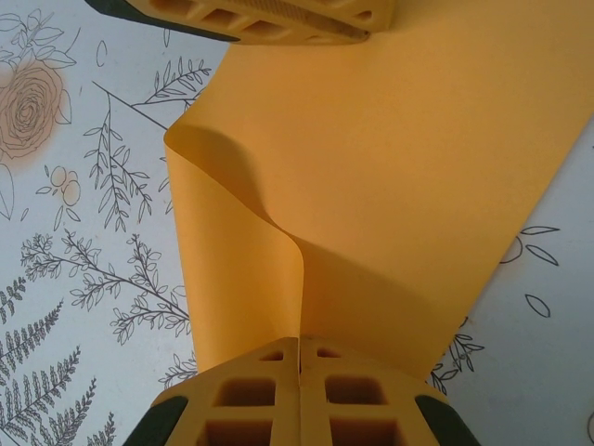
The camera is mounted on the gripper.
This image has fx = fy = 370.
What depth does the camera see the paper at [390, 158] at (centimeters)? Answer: 9.2 cm.
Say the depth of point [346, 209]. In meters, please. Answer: Estimated at 0.095 m.
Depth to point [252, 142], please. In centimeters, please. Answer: Roughly 10.8 cm from the viewpoint.
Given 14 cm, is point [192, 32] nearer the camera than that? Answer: yes
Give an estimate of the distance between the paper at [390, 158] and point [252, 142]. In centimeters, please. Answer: Roughly 4.0 cm in a straight line.
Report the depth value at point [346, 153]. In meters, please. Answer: Estimated at 0.096 m.
